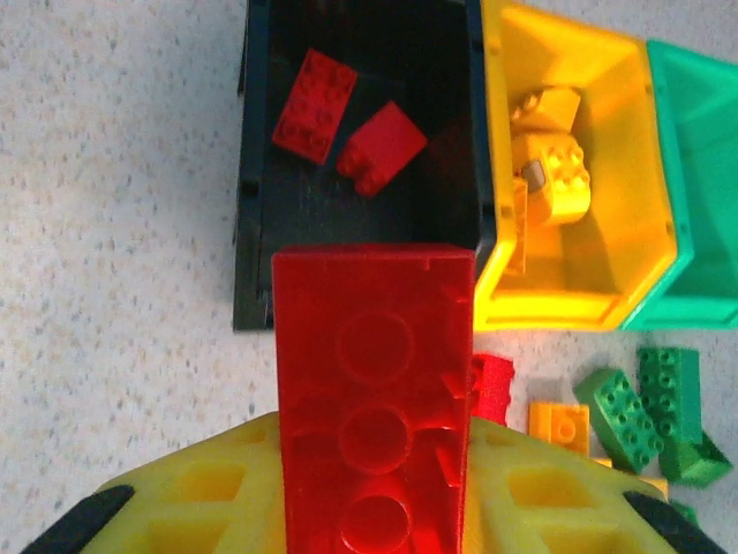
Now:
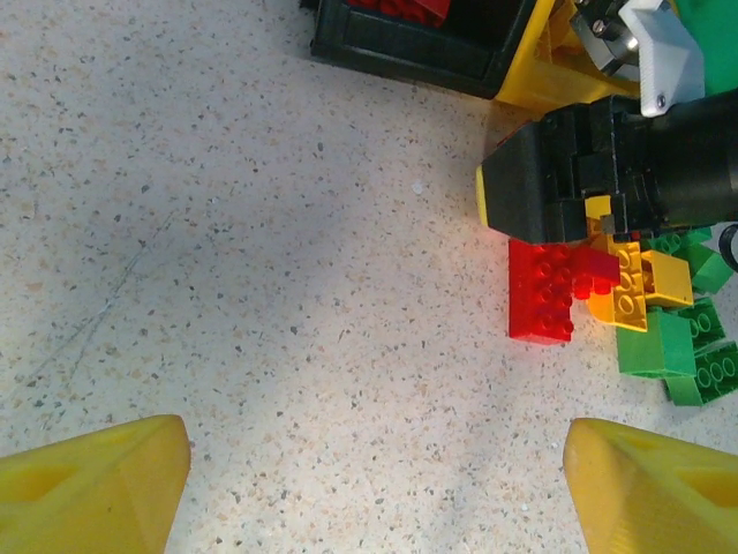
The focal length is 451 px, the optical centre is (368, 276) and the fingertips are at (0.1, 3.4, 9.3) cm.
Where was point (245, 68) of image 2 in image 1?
[169, 333]
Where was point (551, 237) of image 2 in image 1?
out of view
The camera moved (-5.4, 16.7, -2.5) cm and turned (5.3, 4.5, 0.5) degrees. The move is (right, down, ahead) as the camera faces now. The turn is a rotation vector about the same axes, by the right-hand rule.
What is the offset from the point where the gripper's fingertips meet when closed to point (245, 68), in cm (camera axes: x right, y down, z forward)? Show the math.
Match in image 1: (169, 333)
Lens distortion: small
Corrected for the turn = (169, 333) rotated by (-5.3, -4.5, -0.5) degrees = (122, 381)
Shift in y = 381 - 68 = 313 px
Pixels from centre = 381 - 276 = 105 px
Depth = (focal length · move down - pixels from centre · move ahead) / shift = (451 · 16.7 - 105 · (-2.5)) / 313 = (7531.7 - (-262.5)) / 313 = 7794.2 / 313 = 24.9 cm
Right of the camera ≈ -6.9 cm
Down from the camera ≈ -11.6 cm
Offset = (right, down, depth) - fingertips = (-6.9, -11.6, 24.9) - (0.1, 3.4, 9.3) = (-7.0, -15.0, 15.6) cm
Is that point where the fingertips would close? no
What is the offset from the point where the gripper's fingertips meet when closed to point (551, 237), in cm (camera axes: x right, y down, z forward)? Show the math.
Match in image 1: out of view, so can't triangulate
Depth ≈ 22.0 cm
Right of the camera = (x - centre x) · depth / focal length = (551 - 368) · 22.0 / 451 = 8.9 cm
Down from the camera = (y - centre y) · depth / focal length = (237 - 276) · 22.0 / 451 = -1.9 cm
Offset = (right, down, depth) - fingertips = (8.9, -1.9, 22.0) - (0.1, 3.4, 9.3) = (8.8, -5.3, 12.7) cm
Is that point where the fingertips would close? no
